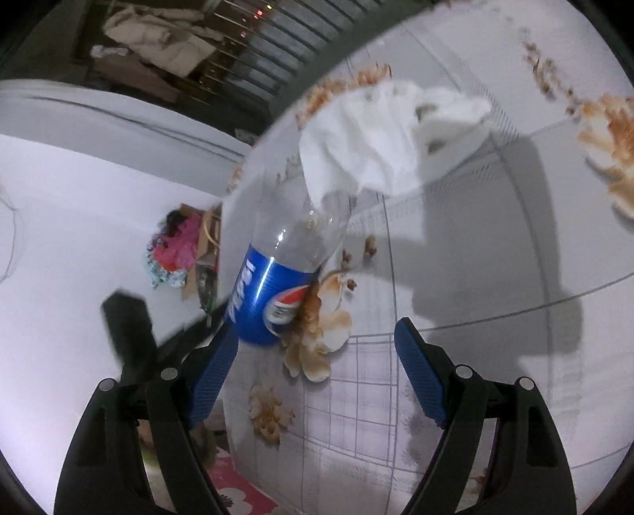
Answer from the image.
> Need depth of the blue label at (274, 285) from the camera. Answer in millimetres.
197
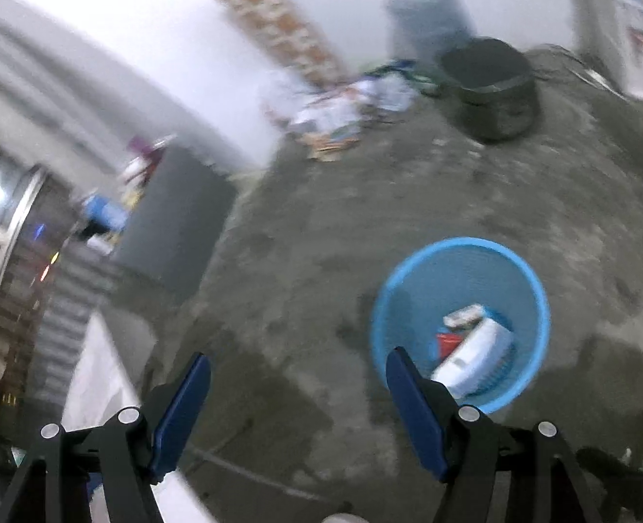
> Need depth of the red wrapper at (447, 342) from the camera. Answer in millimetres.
502
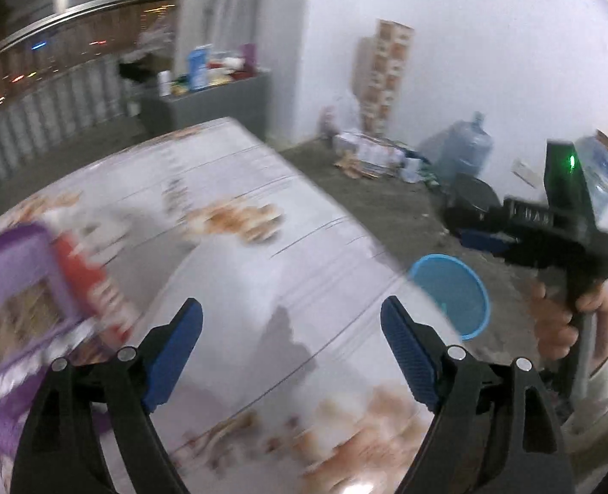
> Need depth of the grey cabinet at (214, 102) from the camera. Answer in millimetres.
911
